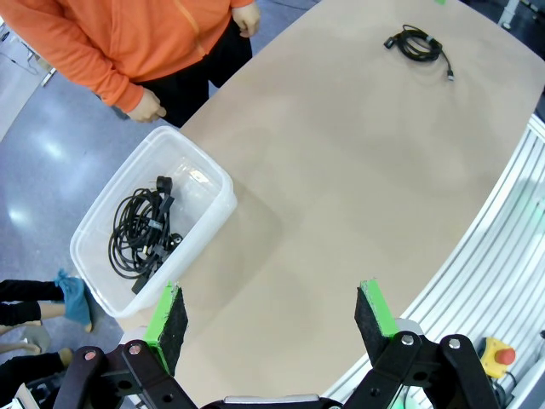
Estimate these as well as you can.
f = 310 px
Say whether the spot at (329, 309) sits closer to the lens than the spot at (502, 20) does. -> yes
Say whether the spot at (37, 105) sits closer to the lens than the spot at (233, 385) does. -> no
Say whether the spot at (32, 309) sits closer to the lens than the spot at (327, 60) does. -> no
Q: distance between the spot at (502, 20) and the spot at (327, 60) in centimeters? -> 144.9 centimetres
what is distance between the spot at (233, 385) and the spot at (329, 309)
Report lengths in centimeters. -> 23.4 centimetres
Work out how far the spot at (306, 93) is from the camera's viewpoint. Report lengths in centimeters. -> 62.5 centimetres
